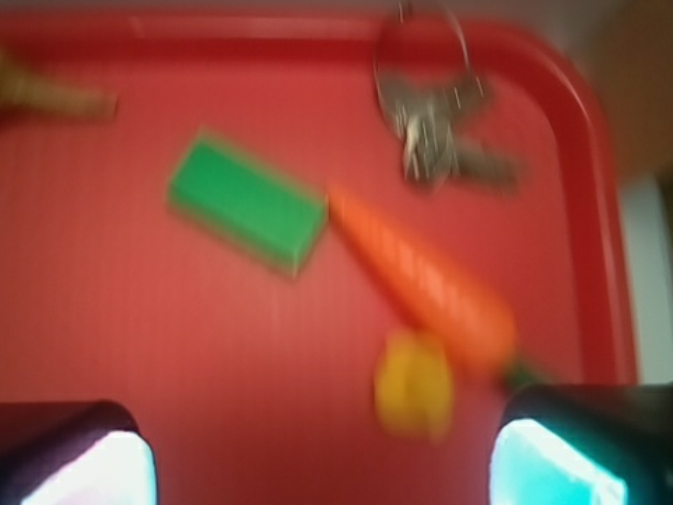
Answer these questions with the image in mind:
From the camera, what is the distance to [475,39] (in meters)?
0.227

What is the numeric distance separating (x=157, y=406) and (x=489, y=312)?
0.148 metres

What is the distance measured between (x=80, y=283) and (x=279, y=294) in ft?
0.286

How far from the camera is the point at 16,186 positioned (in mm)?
196

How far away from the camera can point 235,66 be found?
221mm

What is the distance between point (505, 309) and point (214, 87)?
0.568ft

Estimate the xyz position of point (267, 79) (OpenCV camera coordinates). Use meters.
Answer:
(-0.033, -0.084, 0.223)

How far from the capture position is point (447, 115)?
0.758ft

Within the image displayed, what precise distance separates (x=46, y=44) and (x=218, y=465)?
0.678 ft

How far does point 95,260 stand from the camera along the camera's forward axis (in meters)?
0.195

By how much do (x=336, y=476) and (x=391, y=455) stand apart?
2.6 cm

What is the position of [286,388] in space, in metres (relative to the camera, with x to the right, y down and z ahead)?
(-0.022, 0.059, 0.198)

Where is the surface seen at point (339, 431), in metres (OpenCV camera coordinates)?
(0.002, 0.078, 0.198)

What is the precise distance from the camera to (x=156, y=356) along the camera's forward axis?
7.56 inches

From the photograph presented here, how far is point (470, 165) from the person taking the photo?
0.228 metres

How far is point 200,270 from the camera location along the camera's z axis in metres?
0.202

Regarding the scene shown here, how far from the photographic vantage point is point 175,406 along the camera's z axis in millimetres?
190

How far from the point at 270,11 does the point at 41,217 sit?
0.142 metres
